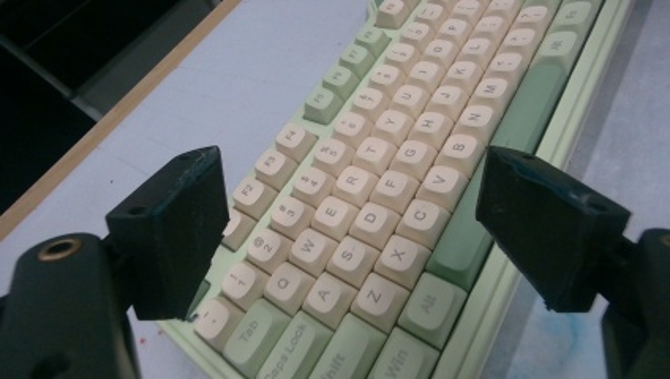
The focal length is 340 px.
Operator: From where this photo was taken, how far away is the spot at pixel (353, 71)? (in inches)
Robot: The depth at the spot at pixel (353, 71) is 8.0 inches.
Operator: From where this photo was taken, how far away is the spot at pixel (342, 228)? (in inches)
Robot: The depth at the spot at pixel (342, 228) is 6.0 inches.
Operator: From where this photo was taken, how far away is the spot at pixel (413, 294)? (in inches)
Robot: The depth at the spot at pixel (413, 294) is 5.0 inches.
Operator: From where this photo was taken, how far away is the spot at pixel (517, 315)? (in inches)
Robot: The depth at the spot at pixel (517, 315) is 5.3 inches.
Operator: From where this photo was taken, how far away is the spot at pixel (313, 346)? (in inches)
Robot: The depth at the spot at pixel (313, 346) is 5.1 inches.
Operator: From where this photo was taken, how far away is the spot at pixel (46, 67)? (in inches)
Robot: The depth at the spot at pixel (46, 67) is 48.8 inches.
